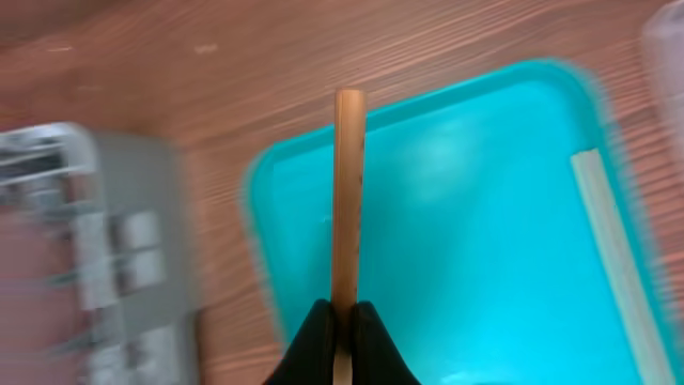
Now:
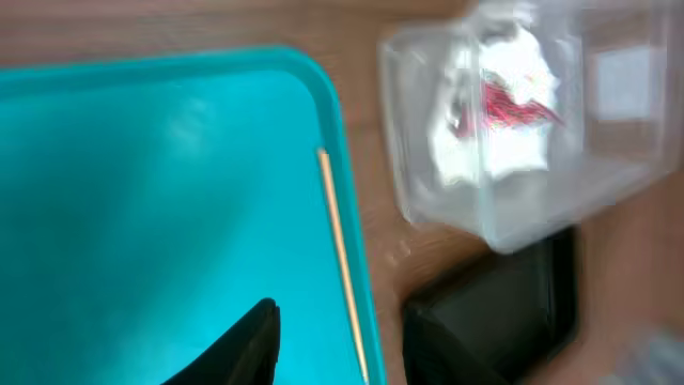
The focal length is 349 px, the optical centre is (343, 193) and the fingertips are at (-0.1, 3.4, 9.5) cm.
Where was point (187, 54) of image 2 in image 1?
[442, 87]
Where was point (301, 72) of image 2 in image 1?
[551, 80]
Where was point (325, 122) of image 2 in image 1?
[584, 123]
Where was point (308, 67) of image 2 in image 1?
[558, 74]
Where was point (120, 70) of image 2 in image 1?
[394, 109]
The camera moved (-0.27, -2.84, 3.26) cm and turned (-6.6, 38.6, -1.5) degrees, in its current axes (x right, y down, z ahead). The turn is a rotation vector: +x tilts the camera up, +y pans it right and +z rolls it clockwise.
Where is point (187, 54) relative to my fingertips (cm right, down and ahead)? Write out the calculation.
In image 1: (442, 87)
Lens distortion: small
With the camera's turn undone = (442, 87) rotated by (6.6, -38.6, 1.5) degrees = (199, 34)
Parallax in y = 34 - 54 = -20 px
Pixels from centre = 34 - 193 = -159 px
Depth = (focal length * move down - pixels from centre * move ahead) / parallax = (349 * (-2.84) - (-159) * 3.26) / (-20) = (-991.16 - (-518.34)) / (-20) = -472.82 / (-20) = 23.6 cm
Right of the camera: about -10.7 cm
Down from the camera: about -9.6 cm
Offset = (right, down, depth) - fingertips = (-10.7, -9.6, 23.6) - (-0.1, 3.4, 9.5) = (-10.6, -13.0, 14.1) cm
Is that point where the fingertips would close? no
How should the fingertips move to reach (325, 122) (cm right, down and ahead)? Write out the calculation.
In image 1: (584, 123)
Lens distortion: small
With the camera's turn undone = (584, 123) rotated by (6.6, -38.6, 1.5) degrees = (323, 98)
Parallax in y = 98 - 122 = -24 px
Pixels from centre = 98 - 193 = -95 px
Depth = (focal length * move down - pixels from centre * move ahead) / parallax = (349 * (-2.84) - (-95) * 3.26) / (-24) = (-991.16 - (-309.7)) / (-24) = -681.46 / (-24) = 28.4 cm
Right of the camera = (x - centre x) * depth / focal length = (325 - 343) * 28.4 / 349 = -1.5 cm
Down from the camera = (y - centre y) * depth / focal length = (122 - 193) * 28.4 / 349 = -5.8 cm
Offset = (right, down, depth) - fingertips = (-1.5, -5.8, 28.4) - (-0.1, 3.4, 9.5) = (-1.4, -9.2, 18.9) cm
Is that point where the fingertips would close? no
